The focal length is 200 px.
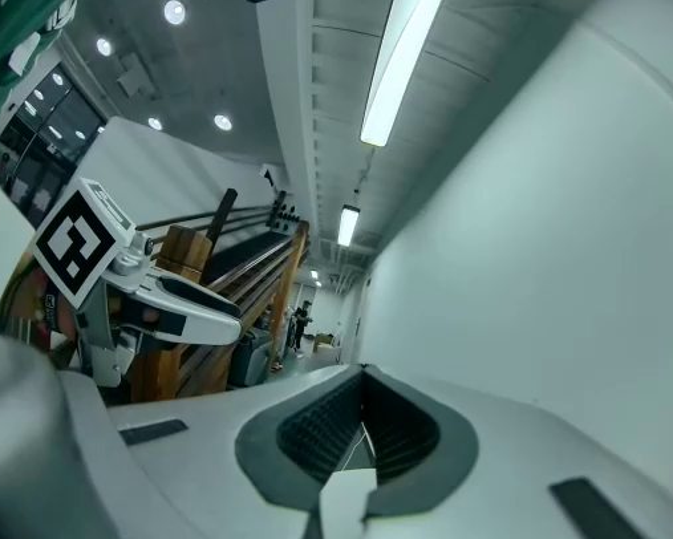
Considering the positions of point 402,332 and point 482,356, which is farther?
point 402,332

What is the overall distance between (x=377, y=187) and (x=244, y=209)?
271.7 cm

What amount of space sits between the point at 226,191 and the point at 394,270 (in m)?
2.912

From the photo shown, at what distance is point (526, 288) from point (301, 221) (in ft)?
9.657

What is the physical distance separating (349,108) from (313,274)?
3.120 m

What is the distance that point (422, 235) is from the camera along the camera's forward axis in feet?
4.823

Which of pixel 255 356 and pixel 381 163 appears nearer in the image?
pixel 381 163

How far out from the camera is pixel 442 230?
1.146 meters

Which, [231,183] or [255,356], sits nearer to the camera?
[255,356]

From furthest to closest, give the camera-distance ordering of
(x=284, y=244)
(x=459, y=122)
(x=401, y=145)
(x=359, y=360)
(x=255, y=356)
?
(x=359, y=360) > (x=284, y=244) > (x=255, y=356) > (x=401, y=145) > (x=459, y=122)

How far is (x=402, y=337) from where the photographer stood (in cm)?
138.4

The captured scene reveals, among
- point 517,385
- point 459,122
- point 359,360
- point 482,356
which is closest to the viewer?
point 517,385

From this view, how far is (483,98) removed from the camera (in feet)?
2.578

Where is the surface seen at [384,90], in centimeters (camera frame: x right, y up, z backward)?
(21.9, 93.0, -81.8)

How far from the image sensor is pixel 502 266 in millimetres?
572

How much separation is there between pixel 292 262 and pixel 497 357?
2.649 m

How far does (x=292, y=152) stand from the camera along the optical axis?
1.696m

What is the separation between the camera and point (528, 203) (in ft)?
1.558

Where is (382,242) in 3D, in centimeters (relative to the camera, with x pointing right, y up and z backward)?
(74.1, 44.1, -313.7)

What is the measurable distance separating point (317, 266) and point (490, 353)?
367.7 centimetres

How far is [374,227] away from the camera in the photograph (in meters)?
3.074

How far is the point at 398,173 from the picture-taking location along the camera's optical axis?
5.952 ft

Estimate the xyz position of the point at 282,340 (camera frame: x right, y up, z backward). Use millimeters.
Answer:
(-911, -1162, -3196)
